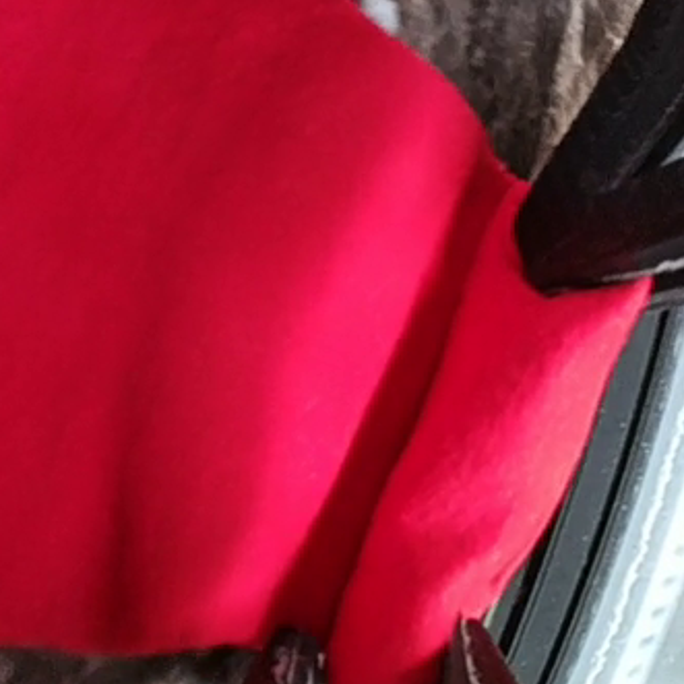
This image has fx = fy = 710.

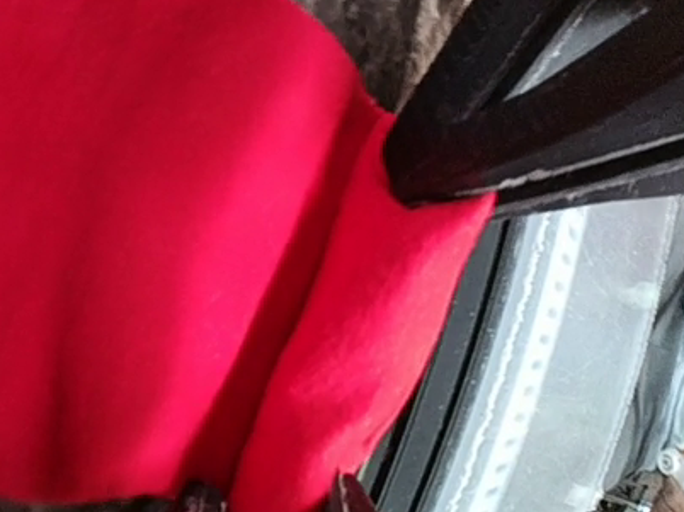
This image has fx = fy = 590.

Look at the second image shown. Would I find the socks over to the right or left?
Left.
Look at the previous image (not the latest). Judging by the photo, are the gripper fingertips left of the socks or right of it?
Right.
